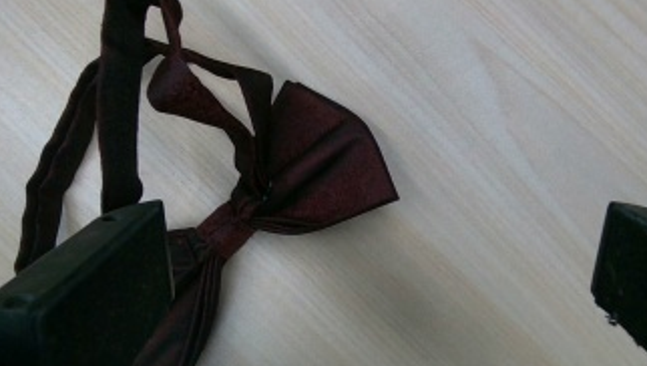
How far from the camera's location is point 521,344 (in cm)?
16.7

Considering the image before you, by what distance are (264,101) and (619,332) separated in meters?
0.16

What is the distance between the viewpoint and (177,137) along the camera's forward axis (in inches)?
6.86

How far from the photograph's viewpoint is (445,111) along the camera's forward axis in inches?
6.76

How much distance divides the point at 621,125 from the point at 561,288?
0.229ft

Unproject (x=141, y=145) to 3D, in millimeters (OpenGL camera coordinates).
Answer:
(-71, 15, -174)

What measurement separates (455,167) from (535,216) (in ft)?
0.12

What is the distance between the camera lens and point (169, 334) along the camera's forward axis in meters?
0.16

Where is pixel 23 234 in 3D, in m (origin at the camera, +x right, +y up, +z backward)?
(-0.116, -0.020, -0.172)

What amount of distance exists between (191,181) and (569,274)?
0.15 meters

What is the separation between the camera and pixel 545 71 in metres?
0.17

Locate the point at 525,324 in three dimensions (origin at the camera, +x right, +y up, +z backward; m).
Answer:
(0.079, -0.056, -0.167)

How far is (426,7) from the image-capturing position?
0.17 meters

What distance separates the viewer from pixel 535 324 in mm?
167

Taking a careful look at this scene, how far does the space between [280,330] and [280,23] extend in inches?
4.75

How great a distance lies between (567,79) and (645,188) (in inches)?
2.11

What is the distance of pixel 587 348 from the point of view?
0.545 feet

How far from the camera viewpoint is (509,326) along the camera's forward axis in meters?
0.17
